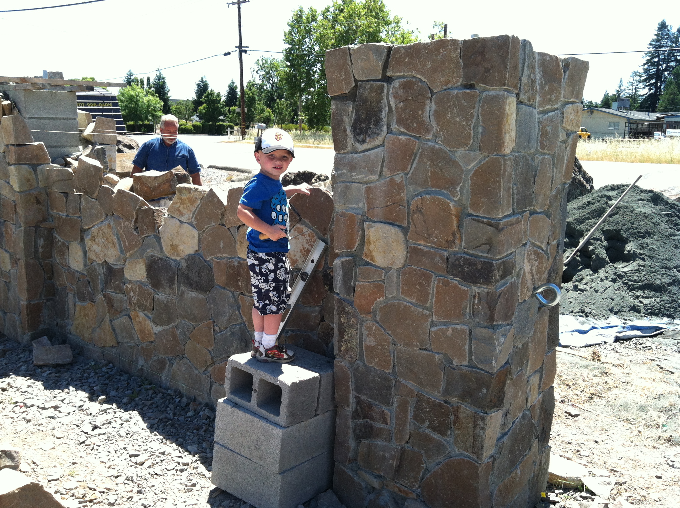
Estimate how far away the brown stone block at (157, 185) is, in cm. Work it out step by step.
Endpoints: (133, 183), (177, 183)
Real size ≈ 38.3 cm
Size in pixels = 177 - 133 = 44 px
Focal length ≈ 580 px
Distance = focal length · real size / size in pixels = 580 · 38.3 / 44 = 504.9 cm
